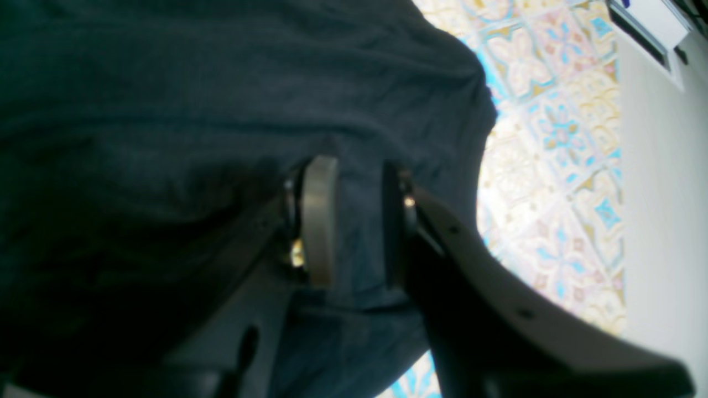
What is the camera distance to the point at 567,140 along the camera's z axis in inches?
11.88

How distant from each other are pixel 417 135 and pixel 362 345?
0.151 meters

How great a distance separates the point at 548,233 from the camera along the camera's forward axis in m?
0.261

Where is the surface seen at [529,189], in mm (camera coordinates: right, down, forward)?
(153, -9, 264)

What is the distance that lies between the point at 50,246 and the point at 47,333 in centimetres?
3.9

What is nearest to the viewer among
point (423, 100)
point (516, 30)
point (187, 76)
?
point (187, 76)

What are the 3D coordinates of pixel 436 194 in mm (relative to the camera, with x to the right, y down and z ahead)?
(61, -4, 225)

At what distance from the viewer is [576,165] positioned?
0.298 m

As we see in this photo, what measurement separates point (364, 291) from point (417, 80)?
16.6 cm

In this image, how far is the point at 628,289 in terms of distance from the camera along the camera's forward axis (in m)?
0.283

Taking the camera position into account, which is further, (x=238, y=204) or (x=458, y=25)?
(x=458, y=25)

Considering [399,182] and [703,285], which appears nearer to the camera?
[399,182]

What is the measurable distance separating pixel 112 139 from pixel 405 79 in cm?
19.5

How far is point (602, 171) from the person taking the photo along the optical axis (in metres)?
0.311

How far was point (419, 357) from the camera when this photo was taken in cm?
19.1

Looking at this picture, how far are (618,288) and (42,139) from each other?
0.434 metres

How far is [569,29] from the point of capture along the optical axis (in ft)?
1.176

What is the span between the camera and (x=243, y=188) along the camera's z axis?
0.177 m

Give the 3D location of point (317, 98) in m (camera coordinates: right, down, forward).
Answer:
(-0.024, -0.069, 0.206)

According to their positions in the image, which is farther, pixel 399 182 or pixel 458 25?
pixel 458 25

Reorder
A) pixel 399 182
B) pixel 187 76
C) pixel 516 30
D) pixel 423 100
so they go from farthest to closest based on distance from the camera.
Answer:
pixel 516 30 > pixel 423 100 > pixel 187 76 > pixel 399 182

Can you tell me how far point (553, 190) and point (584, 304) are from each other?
0.100 meters

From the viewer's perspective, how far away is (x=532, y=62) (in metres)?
0.313
